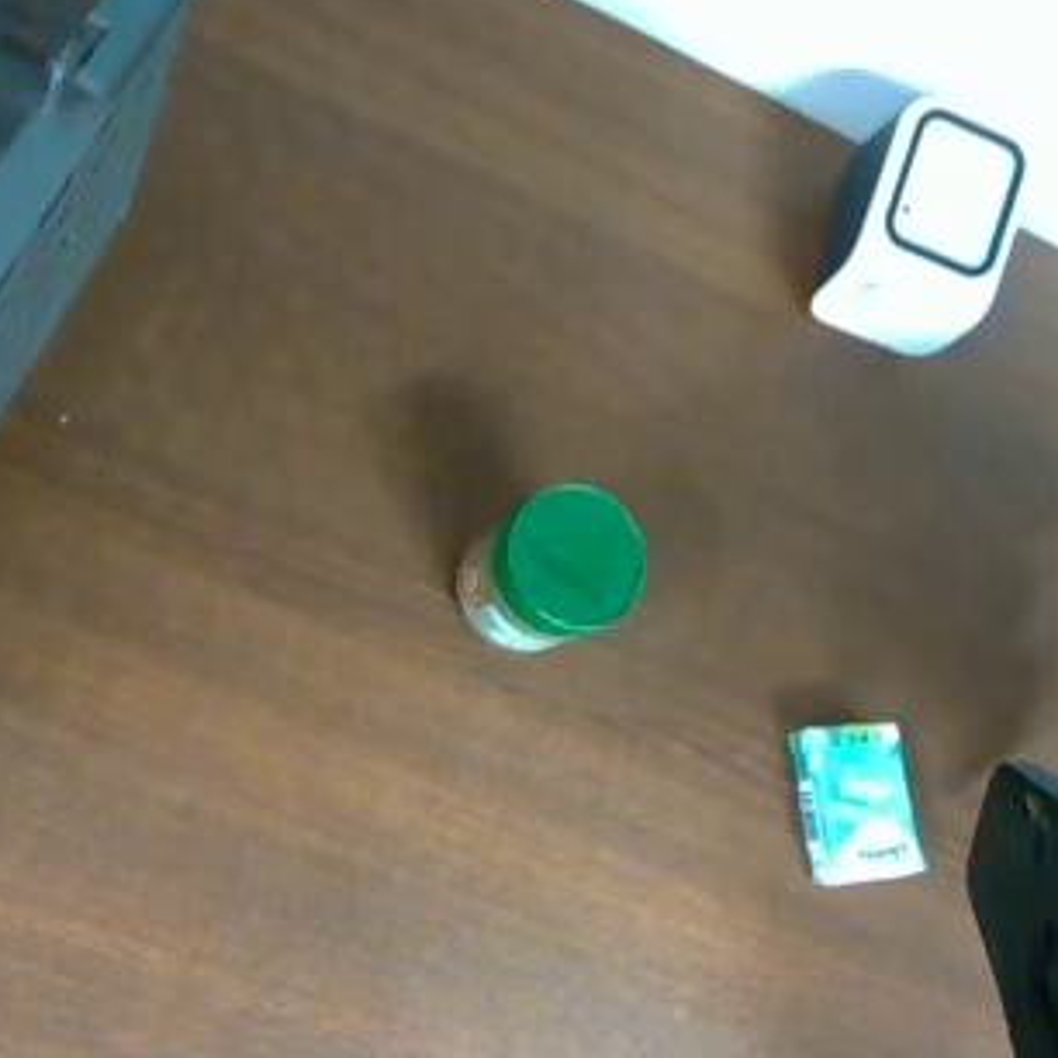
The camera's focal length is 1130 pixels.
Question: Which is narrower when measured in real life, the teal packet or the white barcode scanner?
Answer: teal packet

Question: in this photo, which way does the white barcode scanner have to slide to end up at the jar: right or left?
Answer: left

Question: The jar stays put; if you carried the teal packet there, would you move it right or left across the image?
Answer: left

